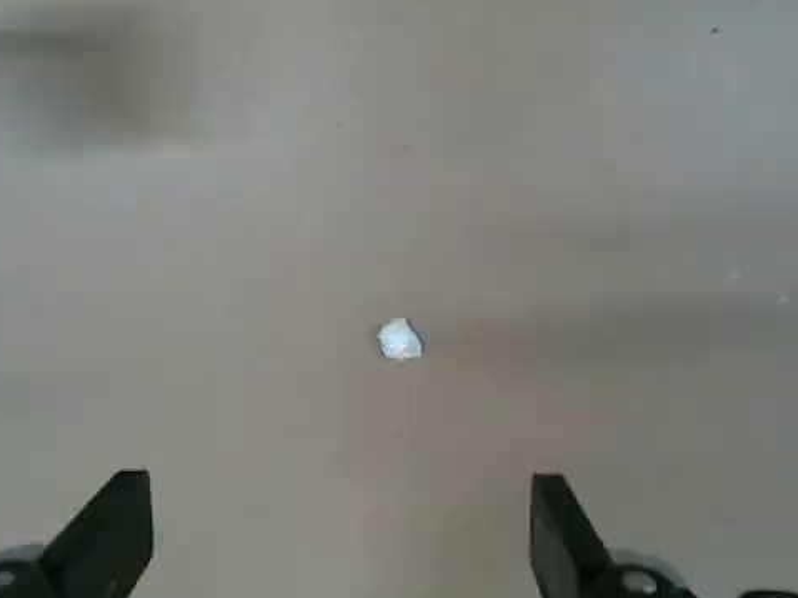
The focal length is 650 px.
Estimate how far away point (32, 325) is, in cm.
55.4
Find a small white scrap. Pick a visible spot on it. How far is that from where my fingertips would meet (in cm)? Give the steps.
Where the fingertips would meet: at (345, 483), depth: about 15.6 cm
Small white scrap: at (400, 343), depth: about 52.9 cm
Ahead = object depth - fingertip depth = 52.9 - 15.6 = 37.3 cm
Right of the fingertips: about 2.5 cm
Down from the fingertips: about 0.6 cm
Straight-line distance = sqrt(ahead^2 + right^2 + down^2) = sqrt(37.3^2 + 2.5^2 + 0.6^2) = 37.4 cm
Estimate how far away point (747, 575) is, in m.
0.561
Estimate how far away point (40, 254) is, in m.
0.543
